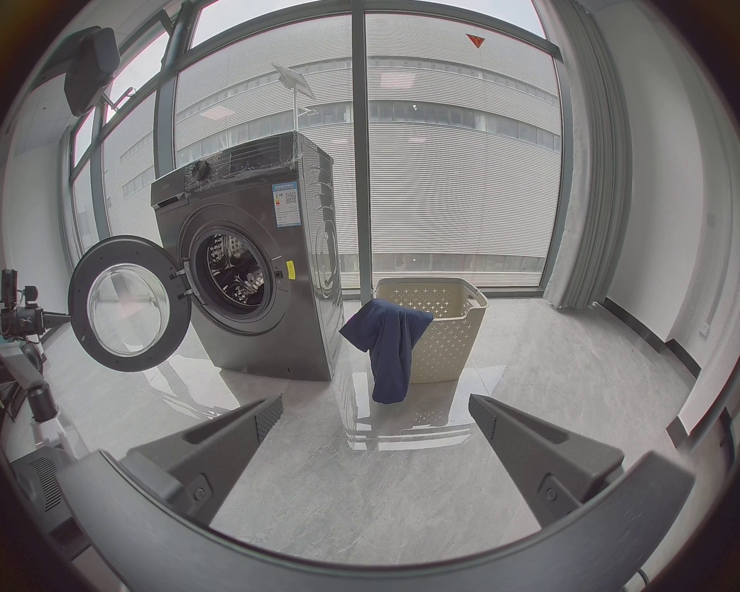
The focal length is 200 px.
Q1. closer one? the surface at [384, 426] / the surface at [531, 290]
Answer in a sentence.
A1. Weighing the surface at [384, 426] against the surface at [531, 290] for camera distance, the nearer is the surface at [384, 426].

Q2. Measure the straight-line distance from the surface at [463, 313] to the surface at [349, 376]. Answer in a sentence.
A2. The distance of the surface at [463, 313] from the surface at [349, 376] is about 53.2 centimeters.

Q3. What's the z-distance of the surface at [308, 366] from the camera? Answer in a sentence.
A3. The surface at [308, 366] is at a depth of 70.4 centimeters.

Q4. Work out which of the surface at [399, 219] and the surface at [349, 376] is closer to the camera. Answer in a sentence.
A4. Between the surface at [349, 376] and the surface at [399, 219], the nearer to the camera turns out to be the surface at [349, 376].

